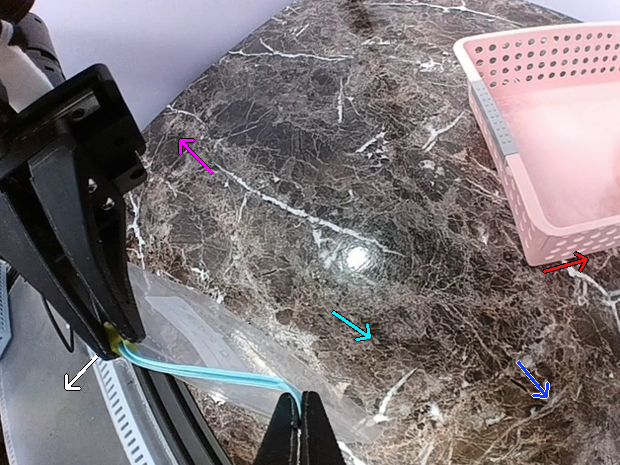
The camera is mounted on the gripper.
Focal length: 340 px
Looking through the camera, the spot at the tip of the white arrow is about 36.6 centimetres away.
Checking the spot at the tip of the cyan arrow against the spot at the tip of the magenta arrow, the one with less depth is the spot at the tip of the cyan arrow.
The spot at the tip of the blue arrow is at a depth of 19.0 centimetres.
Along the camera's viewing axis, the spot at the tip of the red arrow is 21.8 centimetres out.
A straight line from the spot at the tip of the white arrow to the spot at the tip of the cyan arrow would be 43.7 centimetres long.
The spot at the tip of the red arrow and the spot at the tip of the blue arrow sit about 11.7 centimetres from each other.
